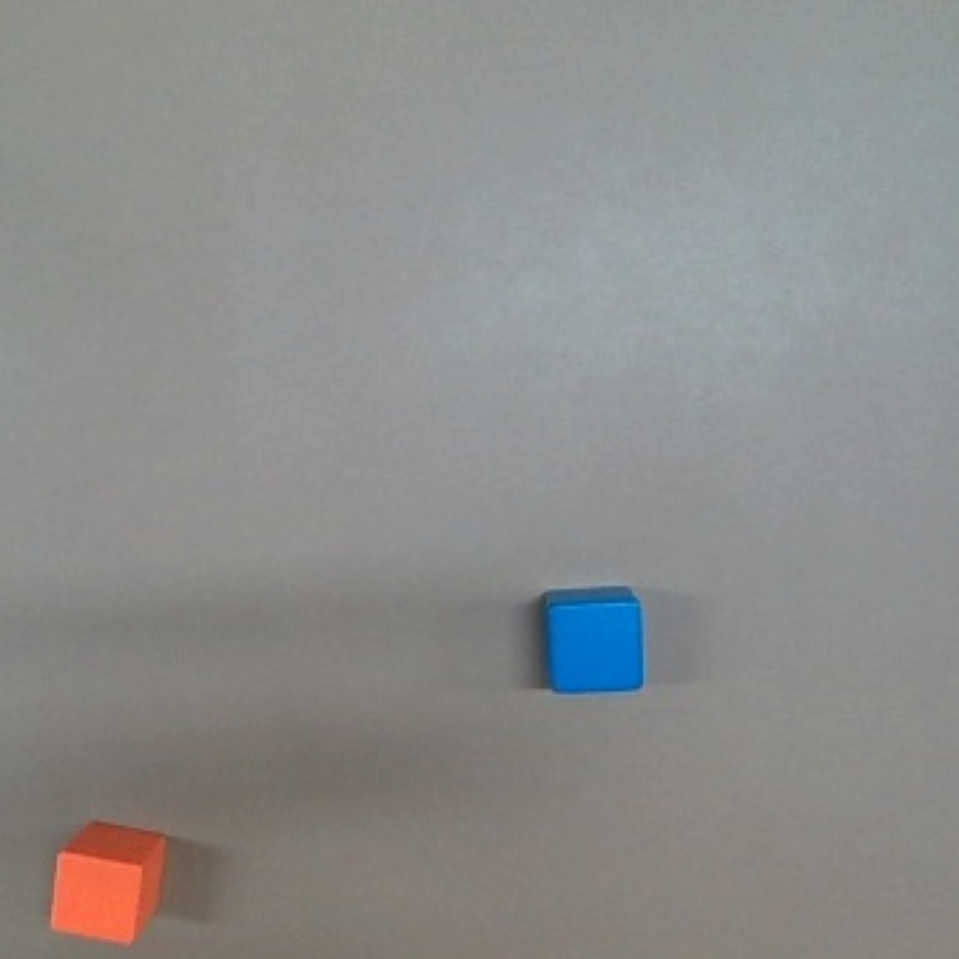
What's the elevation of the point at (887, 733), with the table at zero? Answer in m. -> About 0.000 metres
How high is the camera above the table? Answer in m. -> About 0.628 metres
